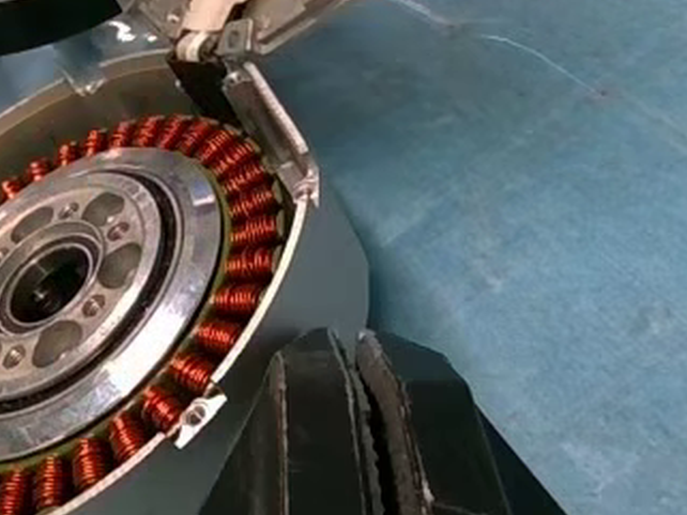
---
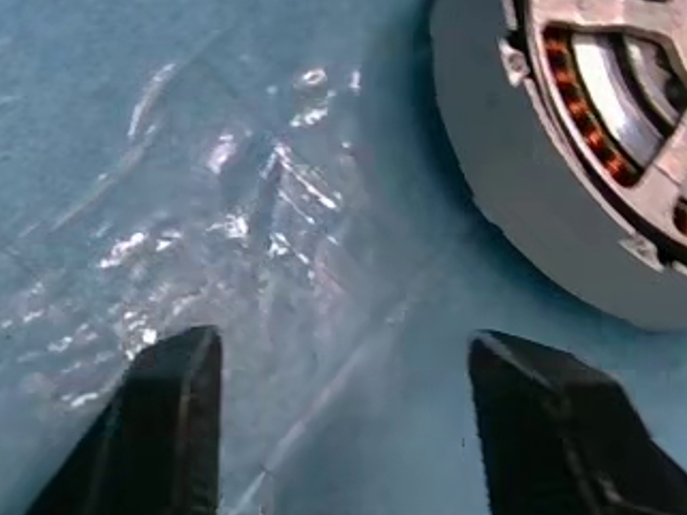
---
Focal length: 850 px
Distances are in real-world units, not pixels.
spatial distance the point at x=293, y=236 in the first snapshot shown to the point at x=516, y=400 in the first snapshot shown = 1.6 inches
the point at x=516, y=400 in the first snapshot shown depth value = 4.8 inches
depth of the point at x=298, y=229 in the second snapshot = 5.6 inches
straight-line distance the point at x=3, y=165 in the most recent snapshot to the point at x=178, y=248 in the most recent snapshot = 1.2 inches
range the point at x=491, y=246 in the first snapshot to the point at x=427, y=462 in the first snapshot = 2.9 inches
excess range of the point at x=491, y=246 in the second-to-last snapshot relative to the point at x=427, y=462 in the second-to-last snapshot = 2.7 inches
